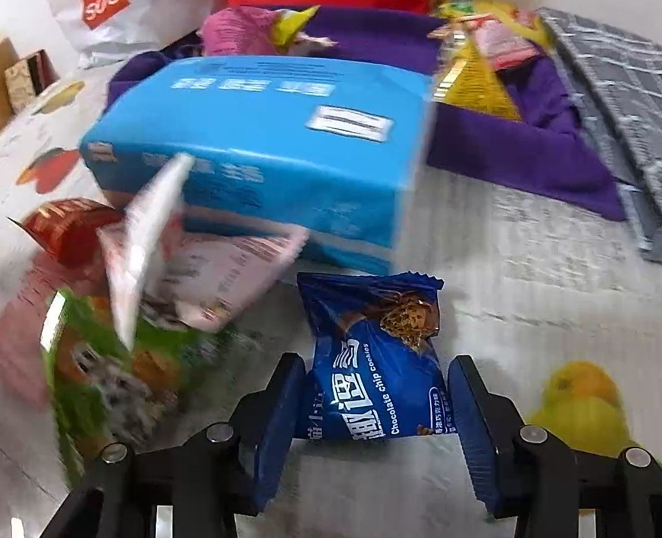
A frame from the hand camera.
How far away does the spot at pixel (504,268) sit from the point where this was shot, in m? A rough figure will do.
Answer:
0.15 m.
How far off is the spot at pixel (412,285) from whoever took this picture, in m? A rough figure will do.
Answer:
0.13 m.
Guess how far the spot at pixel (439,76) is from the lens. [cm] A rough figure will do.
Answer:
21 cm.
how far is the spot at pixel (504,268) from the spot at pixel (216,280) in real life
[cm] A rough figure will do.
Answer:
12 cm.
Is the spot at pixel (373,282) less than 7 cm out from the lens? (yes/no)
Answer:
No.
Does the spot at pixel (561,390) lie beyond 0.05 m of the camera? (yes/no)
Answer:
Yes.
